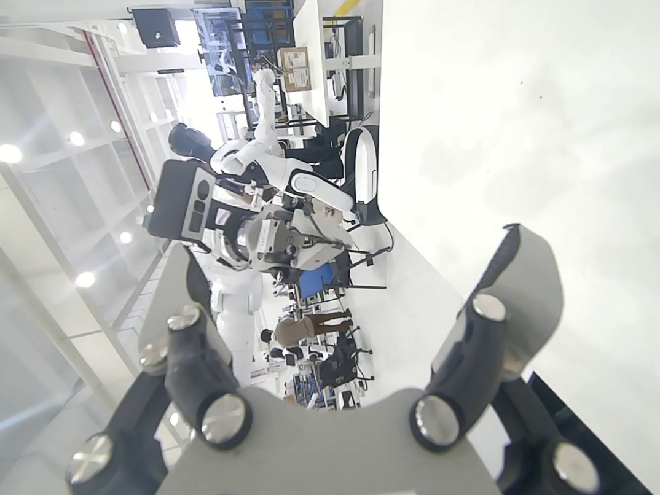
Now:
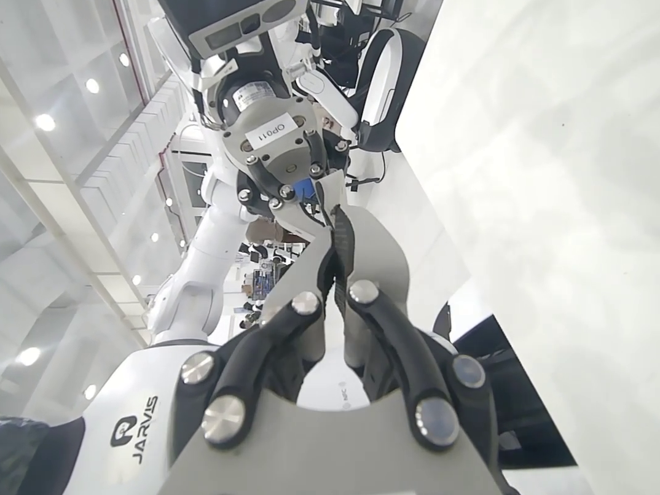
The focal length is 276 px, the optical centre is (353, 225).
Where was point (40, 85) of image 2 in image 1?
[82, 249]
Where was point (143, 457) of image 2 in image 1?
out of view
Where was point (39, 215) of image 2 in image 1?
[79, 370]
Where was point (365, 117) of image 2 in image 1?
[359, 198]
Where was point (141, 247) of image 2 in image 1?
hidden
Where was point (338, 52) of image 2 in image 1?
[323, 155]
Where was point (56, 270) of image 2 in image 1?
[94, 427]
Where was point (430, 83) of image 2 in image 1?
[388, 164]
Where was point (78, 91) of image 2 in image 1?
[114, 245]
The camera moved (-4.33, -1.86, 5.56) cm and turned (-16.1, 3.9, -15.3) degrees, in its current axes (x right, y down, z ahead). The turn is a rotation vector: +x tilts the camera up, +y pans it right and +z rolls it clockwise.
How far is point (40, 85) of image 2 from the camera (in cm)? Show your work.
In image 1: (82, 249)
Lens distortion: small
Without the rotation = (82, 249) rotated by (16.1, -3.9, 15.3) degrees = (40, 84)
Disparity in y = 84 - 85 = -1 px, too small to triangulate
Estimated depth ≈ 304.8 cm
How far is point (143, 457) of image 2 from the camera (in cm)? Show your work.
In image 1: out of view, so can't triangulate
Estimated depth ≈ 33.2 cm
